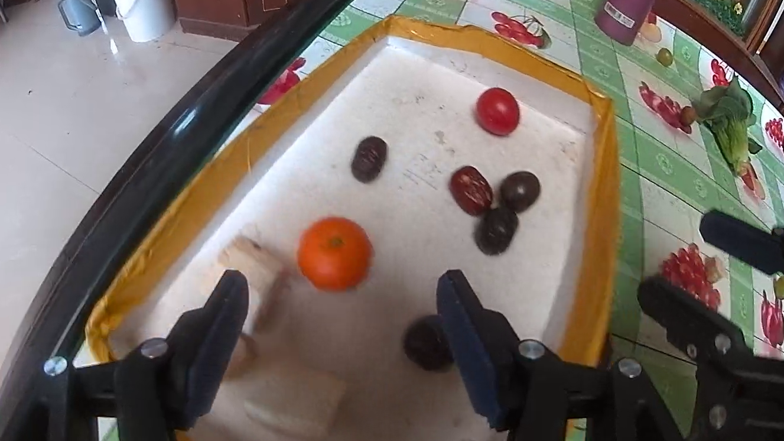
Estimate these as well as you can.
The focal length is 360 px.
the orange est. width (centimetres) ... 3.3
more remote of the orange and the dark wrinkled fruit at pixel (370, 152) ... dark wrinkled fruit
depth to the red tomato at pixel (498, 112) (centimetres) ... 21.6
the orange at pixel (334, 253) → the dark wrinkled fruit at pixel (370, 152) length (centimetres) ... 6.9
